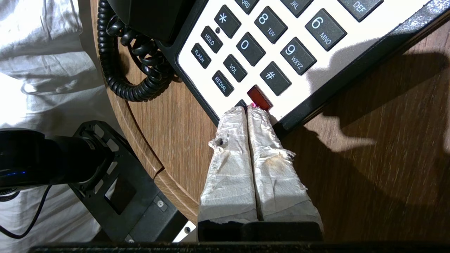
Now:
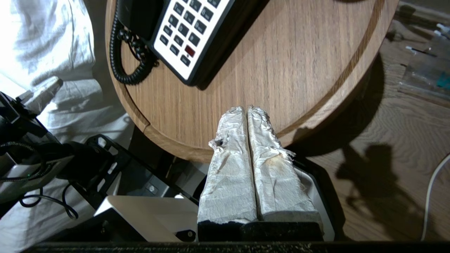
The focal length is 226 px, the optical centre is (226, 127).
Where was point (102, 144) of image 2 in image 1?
[99, 135]
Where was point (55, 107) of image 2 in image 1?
[33, 89]
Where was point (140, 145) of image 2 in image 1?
hidden
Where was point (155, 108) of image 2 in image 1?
[173, 148]
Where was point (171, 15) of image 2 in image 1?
[224, 11]
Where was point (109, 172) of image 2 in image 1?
[108, 172]
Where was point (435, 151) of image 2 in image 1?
out of view
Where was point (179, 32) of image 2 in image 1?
[237, 54]
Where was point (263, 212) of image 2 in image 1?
on the gripper
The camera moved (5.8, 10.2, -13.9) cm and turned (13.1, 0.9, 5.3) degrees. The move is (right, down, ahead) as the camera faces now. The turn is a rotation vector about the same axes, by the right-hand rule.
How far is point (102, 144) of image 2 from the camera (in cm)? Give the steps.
Same point in image 1: (99, 135)
Lens distortion: small
Without the rotation = (99, 135) rotated by (-13.1, -0.9, -5.3) degrees = (93, 201)
Shift in y = 201 − 144 = 57 px
Pixels from centre = 201 − 127 = 74 px
Depth = (focal length × move down − pixels from centre × move ahead) ÷ shift = (226 × 10.2 − 74 × (-13.9)) ÷ 57 = (2305.2 − (-1028.6)) ÷ 57 = 3333.8 ÷ 57 = 58.5 cm
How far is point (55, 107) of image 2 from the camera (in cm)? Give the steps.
Same point in image 1: (33, 89)
Lens distortion: small
Without the rotation = (33, 89) rotated by (-13.1, -0.9, -5.3) degrees = (27, 159)
Shift in y = 159 − 107 = 52 px
Pixels from centre = 159 − 127 = 32 px
Depth = (focal length × move down − pixels from centre × move ahead) ÷ shift = (226 × 10.2 − 32 × (-13.9)) ÷ 52 = (2305.2 − (-444.8)) ÷ 52 = 2750 ÷ 52 = 52.9 cm
